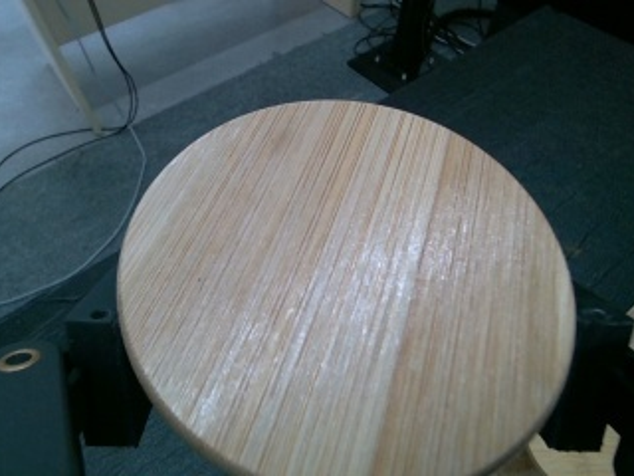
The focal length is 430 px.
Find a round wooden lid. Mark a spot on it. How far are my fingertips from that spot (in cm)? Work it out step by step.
Where the fingertips would meet: at (320, 267), depth ≈ 11.4 cm
Round wooden lid: at (349, 288), depth ≈ 7.2 cm
Ahead = object depth − fingertip depth = 7.2 − 11.4 = -4.2 cm
Right of the fingertips ≈ 0.1 cm
Down from the fingertips ≈ 0.1 cm
Total distance = √(ahead² + right² + down²) = √((-4.2)² + 0.1² + 0.1²) = 4.2 cm
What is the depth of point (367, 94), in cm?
167.5
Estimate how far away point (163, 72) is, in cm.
186.9
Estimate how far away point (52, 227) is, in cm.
142.0
